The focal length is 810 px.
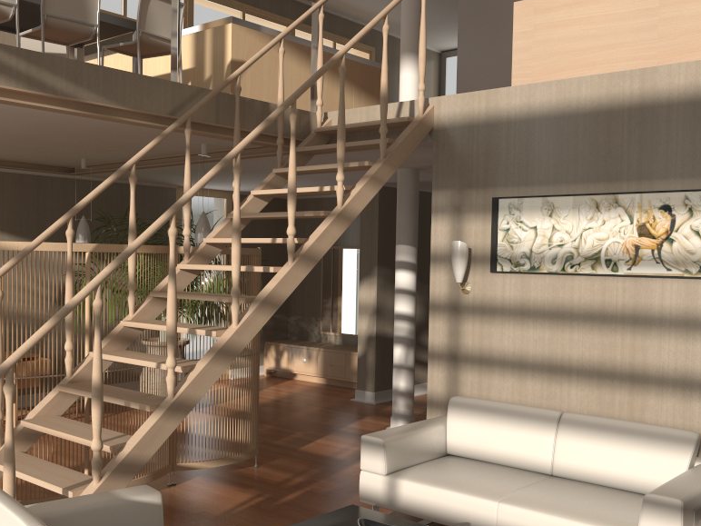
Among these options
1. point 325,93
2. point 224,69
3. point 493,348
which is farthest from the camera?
point 325,93

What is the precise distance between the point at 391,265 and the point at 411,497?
4.79 m

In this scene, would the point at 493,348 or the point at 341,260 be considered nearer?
the point at 493,348

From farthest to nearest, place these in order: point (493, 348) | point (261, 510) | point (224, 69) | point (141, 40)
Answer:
point (224, 69) → point (141, 40) → point (493, 348) → point (261, 510)

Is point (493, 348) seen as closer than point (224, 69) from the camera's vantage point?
Yes

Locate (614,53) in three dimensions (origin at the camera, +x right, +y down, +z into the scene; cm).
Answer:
(160, -128, 502)

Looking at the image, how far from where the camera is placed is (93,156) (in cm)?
743

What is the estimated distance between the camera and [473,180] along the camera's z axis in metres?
5.40

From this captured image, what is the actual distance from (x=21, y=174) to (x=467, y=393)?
17.0 feet

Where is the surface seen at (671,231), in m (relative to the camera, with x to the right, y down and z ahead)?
(1.79, -0.18, 4.58)

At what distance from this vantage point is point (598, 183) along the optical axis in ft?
15.9

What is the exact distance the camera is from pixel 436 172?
18.3 feet

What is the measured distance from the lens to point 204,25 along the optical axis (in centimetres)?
715

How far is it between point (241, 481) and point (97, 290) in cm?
248

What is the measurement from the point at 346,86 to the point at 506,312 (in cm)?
371

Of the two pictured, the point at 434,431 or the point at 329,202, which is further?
the point at 329,202

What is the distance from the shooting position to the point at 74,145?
6.69 meters

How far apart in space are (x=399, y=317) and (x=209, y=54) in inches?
114

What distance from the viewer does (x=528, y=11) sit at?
212 inches

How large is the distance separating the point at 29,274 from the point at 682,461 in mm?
6442

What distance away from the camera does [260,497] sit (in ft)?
17.2

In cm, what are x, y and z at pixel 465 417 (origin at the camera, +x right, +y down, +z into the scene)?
(70, 94, 488)

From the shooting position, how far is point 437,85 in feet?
45.2
